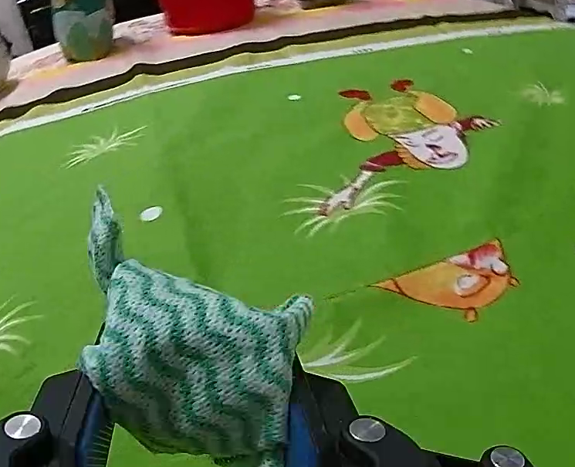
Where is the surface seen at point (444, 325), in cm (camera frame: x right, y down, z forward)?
(6.9, 3.9, 19.4)

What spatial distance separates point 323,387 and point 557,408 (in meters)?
0.122

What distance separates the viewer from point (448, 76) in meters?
0.411

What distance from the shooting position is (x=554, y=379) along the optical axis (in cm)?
16.5

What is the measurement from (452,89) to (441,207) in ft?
0.583

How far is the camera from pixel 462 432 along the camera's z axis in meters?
0.154

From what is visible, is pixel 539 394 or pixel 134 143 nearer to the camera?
pixel 539 394

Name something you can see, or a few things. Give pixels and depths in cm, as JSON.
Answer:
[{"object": "green-and-white patterned cloth", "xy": [194, 361], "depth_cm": 8.9}]

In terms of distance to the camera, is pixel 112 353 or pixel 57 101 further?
pixel 57 101

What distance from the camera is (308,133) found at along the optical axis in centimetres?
33.9

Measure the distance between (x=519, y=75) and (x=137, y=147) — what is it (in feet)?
1.183

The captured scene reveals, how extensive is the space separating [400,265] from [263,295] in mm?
67

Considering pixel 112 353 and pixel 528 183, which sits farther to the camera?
pixel 528 183

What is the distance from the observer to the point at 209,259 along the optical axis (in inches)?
9.36

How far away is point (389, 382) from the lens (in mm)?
175

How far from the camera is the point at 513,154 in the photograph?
29.6cm

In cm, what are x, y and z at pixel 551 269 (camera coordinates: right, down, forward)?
(13.4, 1.8, 21.2)

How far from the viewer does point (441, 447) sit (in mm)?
151
